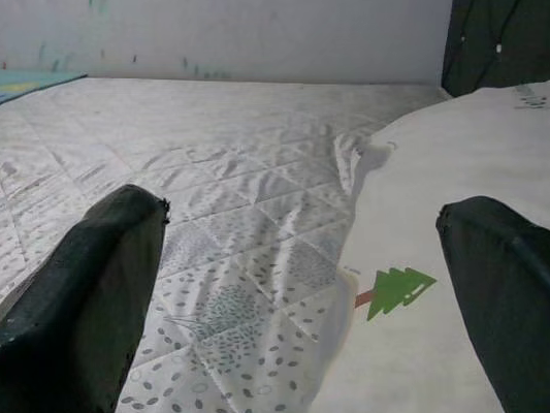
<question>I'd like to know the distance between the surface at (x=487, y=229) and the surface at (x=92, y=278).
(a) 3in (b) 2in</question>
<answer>a</answer>
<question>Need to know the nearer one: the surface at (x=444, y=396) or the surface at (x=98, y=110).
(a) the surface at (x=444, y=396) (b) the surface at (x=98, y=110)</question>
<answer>a</answer>
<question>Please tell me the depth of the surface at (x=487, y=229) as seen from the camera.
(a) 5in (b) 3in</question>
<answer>b</answer>
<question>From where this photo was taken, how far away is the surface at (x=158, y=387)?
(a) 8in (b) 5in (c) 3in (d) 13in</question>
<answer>d</answer>
